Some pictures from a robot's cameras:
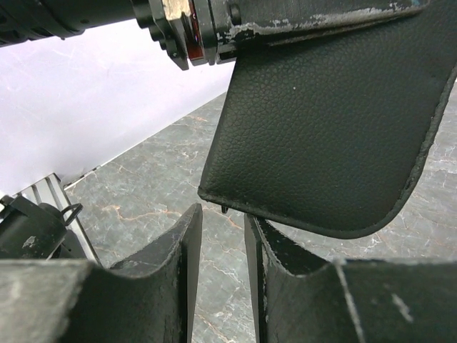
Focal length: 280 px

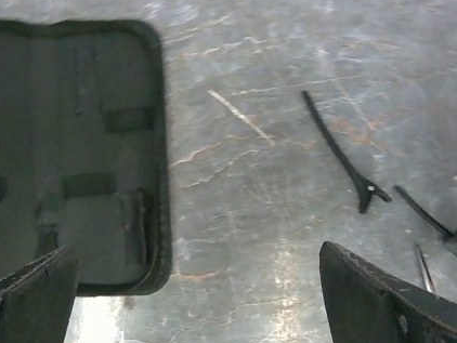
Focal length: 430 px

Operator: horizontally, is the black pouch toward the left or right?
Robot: left
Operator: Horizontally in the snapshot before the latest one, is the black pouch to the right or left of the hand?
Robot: right
